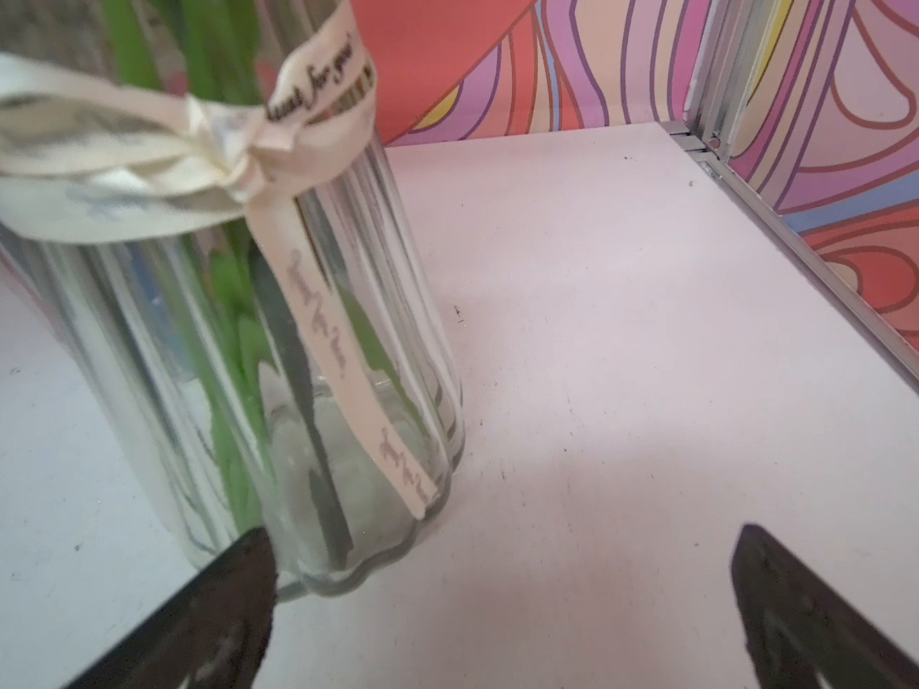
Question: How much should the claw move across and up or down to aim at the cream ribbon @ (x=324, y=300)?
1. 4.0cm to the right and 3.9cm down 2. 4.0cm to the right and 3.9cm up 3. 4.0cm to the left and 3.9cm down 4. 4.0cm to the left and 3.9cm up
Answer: 4.

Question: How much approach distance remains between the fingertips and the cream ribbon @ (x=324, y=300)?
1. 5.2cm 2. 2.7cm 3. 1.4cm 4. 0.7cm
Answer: 2.

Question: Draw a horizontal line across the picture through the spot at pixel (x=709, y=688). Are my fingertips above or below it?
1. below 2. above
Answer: 2.

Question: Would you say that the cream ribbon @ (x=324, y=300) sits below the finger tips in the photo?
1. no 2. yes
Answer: 1.

